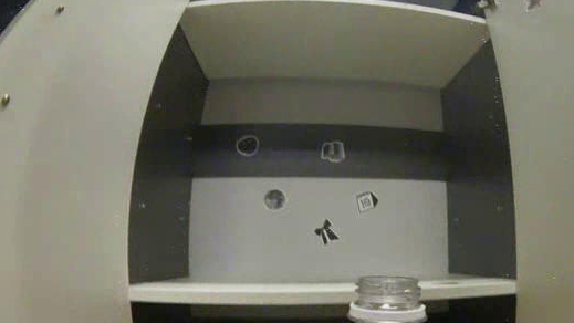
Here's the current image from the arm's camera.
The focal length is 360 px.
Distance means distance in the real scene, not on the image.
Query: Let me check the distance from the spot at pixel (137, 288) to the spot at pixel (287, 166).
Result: About 0.360 meters.
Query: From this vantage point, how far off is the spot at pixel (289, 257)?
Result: About 0.579 meters.
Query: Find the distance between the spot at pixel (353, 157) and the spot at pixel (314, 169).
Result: About 0.072 meters.
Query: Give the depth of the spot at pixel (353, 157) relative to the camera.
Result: About 0.627 meters.
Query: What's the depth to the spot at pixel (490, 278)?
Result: About 0.393 meters.
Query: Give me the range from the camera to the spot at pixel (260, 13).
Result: About 0.487 meters.
